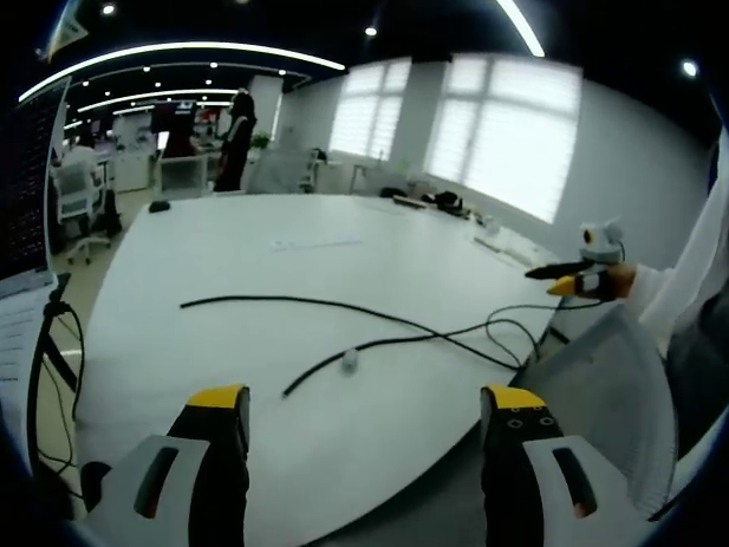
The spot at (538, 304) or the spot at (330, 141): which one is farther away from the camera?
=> The spot at (330, 141).
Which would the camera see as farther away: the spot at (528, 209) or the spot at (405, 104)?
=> The spot at (405, 104).
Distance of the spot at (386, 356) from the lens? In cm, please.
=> ~37cm.
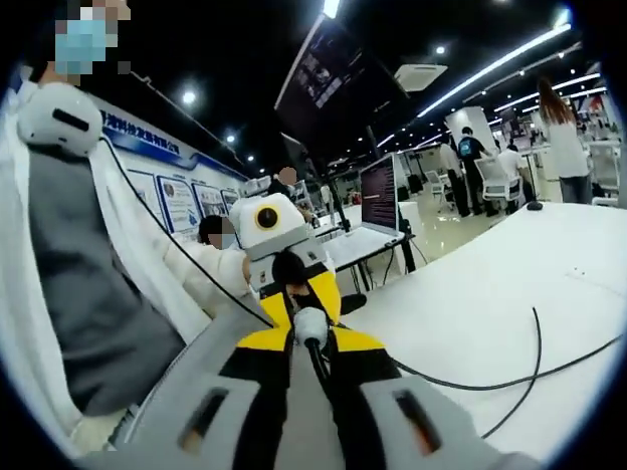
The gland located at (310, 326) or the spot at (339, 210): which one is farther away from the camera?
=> The spot at (339, 210).
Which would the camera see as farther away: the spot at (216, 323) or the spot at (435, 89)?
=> The spot at (435, 89).
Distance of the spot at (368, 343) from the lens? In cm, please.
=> ~8cm.
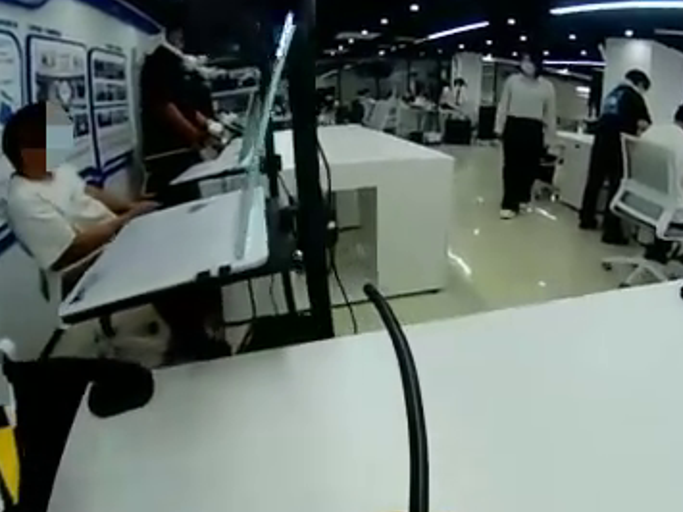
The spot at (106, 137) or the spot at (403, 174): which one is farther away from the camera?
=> The spot at (106, 137).
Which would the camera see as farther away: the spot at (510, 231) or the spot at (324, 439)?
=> The spot at (510, 231).
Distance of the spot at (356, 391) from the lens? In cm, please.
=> ~44cm.
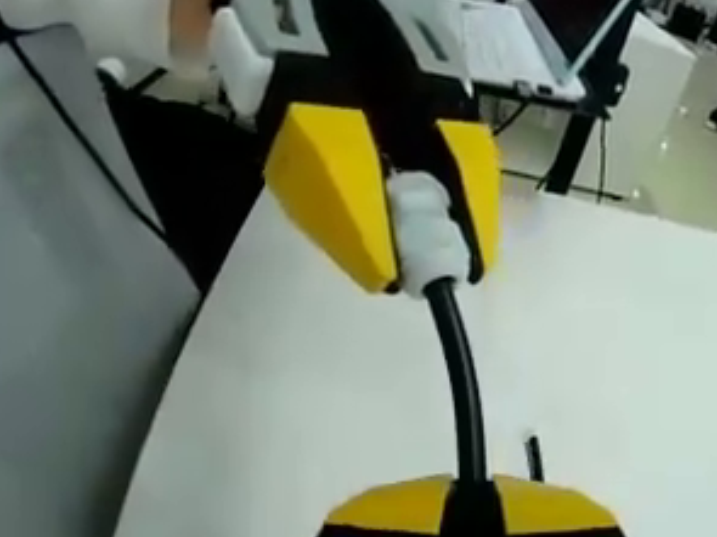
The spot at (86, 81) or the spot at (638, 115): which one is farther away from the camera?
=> The spot at (638, 115).
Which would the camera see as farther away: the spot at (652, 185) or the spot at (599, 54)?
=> The spot at (652, 185).
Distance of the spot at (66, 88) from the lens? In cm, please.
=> ~29cm.
